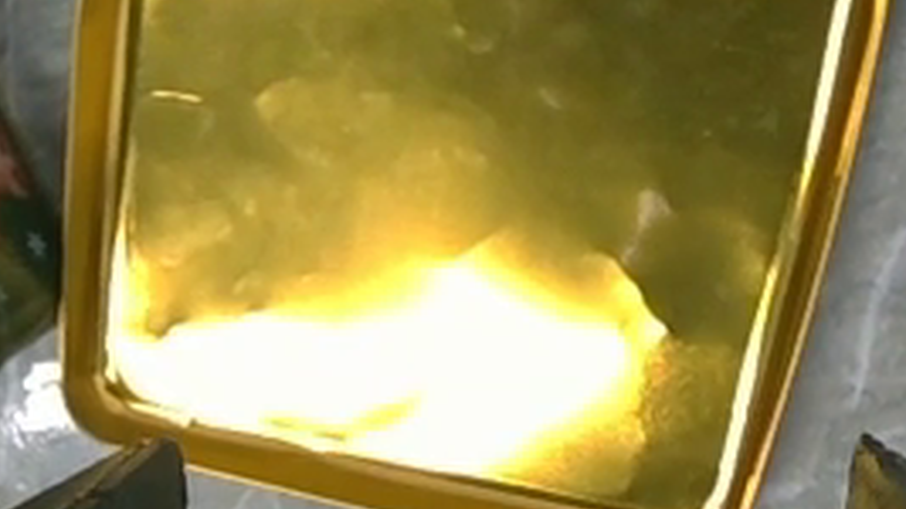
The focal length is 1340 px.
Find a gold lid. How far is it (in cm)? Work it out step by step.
Location: (480, 52)
Endpoints: (78, 52), (832, 226)
Apparent span = sqrt((832 - 78)^2 + (226 - 52)^2) = 774 px
Physical span ≈ 18.3 cm
Depth = focal length * physical span / apparent span = 1340 * 18.3 / 774 = 31.7 cm
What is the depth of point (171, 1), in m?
0.314
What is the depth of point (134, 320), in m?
0.338
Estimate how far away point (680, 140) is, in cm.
31.3
